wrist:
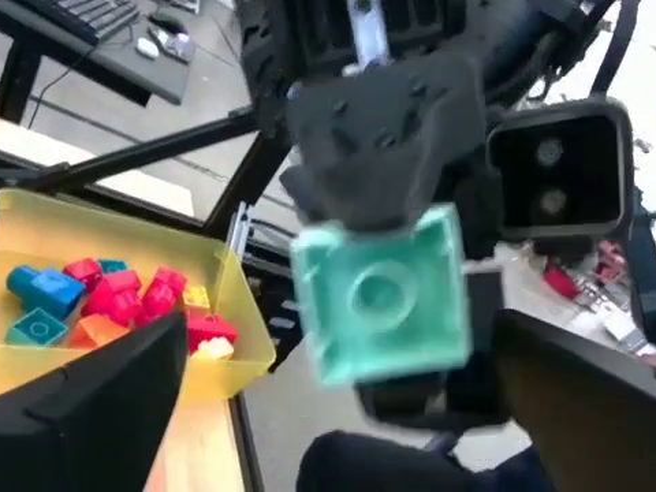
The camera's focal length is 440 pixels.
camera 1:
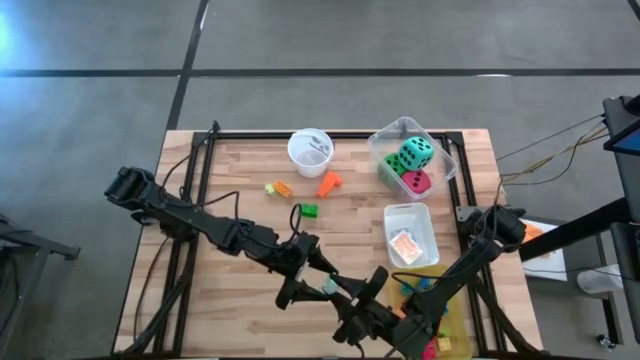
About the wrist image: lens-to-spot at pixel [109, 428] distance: 7.0 cm
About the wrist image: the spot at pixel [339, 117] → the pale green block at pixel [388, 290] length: 6.4 cm
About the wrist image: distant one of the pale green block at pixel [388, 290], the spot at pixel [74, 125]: the spot at pixel [74, 125]
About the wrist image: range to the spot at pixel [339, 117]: 13.4 cm
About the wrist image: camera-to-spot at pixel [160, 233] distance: 50.2 cm
